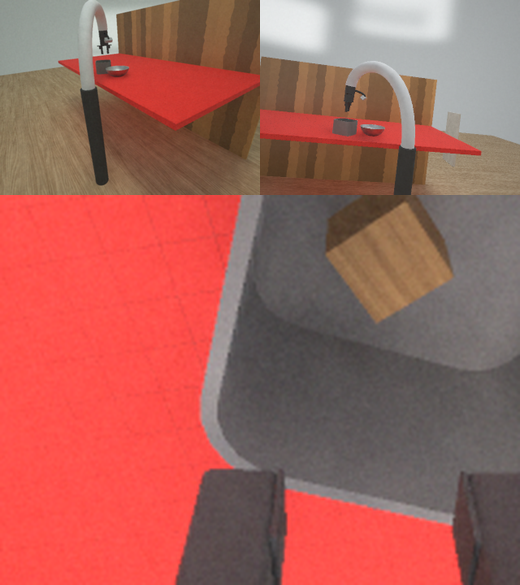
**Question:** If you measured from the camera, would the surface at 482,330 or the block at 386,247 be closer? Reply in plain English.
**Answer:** Between the surface at 482,330 and the block at 386,247, the lens is nearest to the block at 386,247.

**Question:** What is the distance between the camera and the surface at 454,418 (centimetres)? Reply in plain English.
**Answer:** The range from the camera to the surface at 454,418 is 23.5 cm.

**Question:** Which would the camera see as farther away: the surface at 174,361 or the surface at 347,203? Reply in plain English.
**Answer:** In this photo, of the surface at 174,361 and the surface at 347,203, the more distant one is the surface at 174,361.

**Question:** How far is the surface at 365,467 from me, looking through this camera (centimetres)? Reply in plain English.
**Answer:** The distance from the camera to the surface at 365,467 comes out to 20.4 cm.

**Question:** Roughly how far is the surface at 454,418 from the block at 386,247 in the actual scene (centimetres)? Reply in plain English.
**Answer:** The vector from the surface at 454,418 to the block at 386,247 has a length of 6.6 cm.

